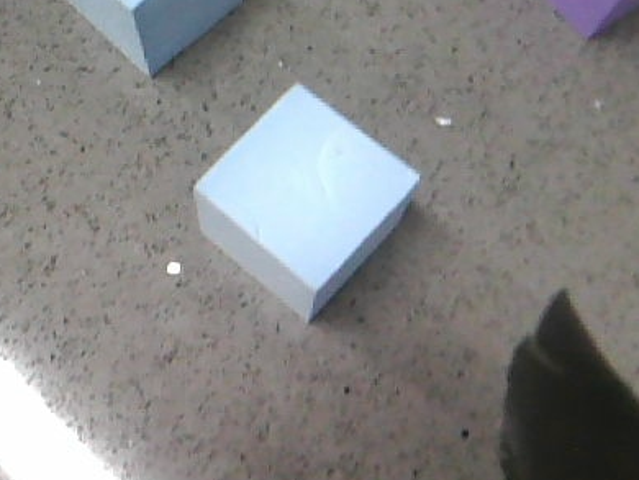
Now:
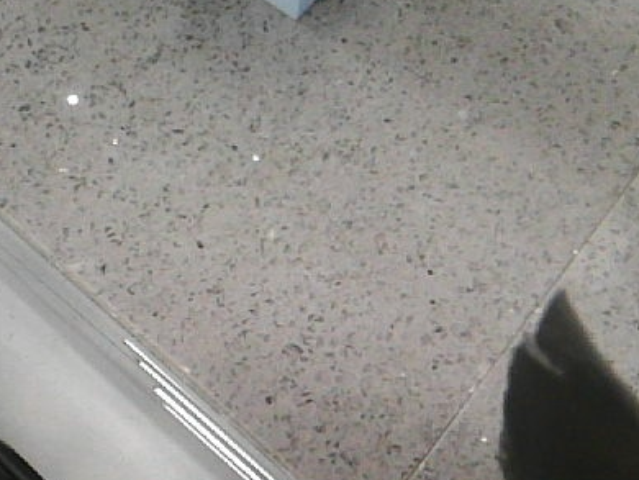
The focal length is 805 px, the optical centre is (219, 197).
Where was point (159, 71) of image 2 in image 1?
[175, 370]
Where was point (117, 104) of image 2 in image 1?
[133, 404]
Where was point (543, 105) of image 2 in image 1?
hidden
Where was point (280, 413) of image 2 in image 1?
out of view
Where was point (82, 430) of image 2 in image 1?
out of view
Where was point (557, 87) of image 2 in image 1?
hidden
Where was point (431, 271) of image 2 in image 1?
out of view
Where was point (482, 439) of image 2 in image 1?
out of view
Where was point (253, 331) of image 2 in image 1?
out of view
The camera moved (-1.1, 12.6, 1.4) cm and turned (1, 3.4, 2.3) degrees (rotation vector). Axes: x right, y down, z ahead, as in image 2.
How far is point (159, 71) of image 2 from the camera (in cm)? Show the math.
In image 1: (175, 370)
Lens distortion: small
With the camera's turn undone = (175, 370) rotated by (-1, -3.4, -2.3) degrees = (134, 388)
Shift in y = 388 - 71 = 317 px
Pixels from centre = 388 - 197 = 191 px
Depth = (focal length * move down - pixels from centre * move ahead) / shift = (805 * 12.6 - 191 * 1.4) / 317 = (10143 - 267.4) / 317 = 9875.6 / 317 = 31.2 cm
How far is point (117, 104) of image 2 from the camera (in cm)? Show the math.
In image 1: (133, 404)
Lens distortion: small
With the camera's turn undone = (133, 404) rotated by (-1, -3.4, -2.3) degrees = (93, 425)
Shift in y = 425 - 104 = 321 px
Pixels from centre = 425 - 197 = 228 px
Depth = (focal length * move down - pixels from centre * move ahead) / shift = (805 * 12.6 - 228 * 1.4) / 321 = (10143 - 319.2) / 321 = 9823.8 / 321 = 30.6 cm
